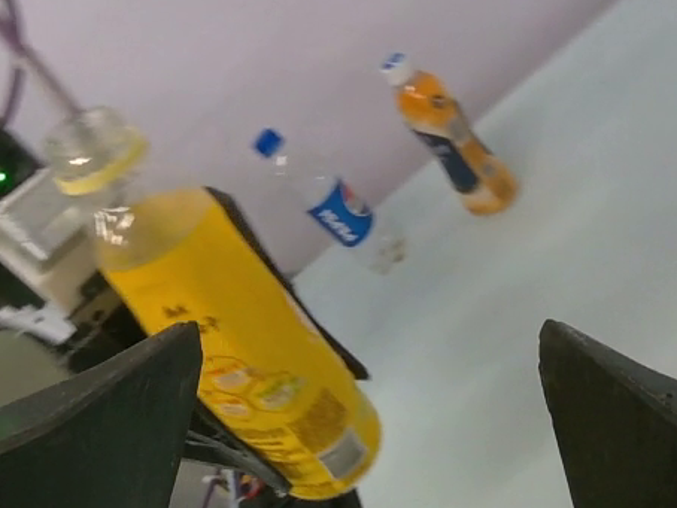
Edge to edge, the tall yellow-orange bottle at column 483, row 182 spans 5.0 cm.
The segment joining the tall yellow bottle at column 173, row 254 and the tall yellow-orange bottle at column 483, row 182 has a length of 50.5 cm.
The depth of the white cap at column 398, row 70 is 58.3 cm.
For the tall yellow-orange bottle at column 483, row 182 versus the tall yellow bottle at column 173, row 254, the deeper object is the tall yellow-orange bottle.
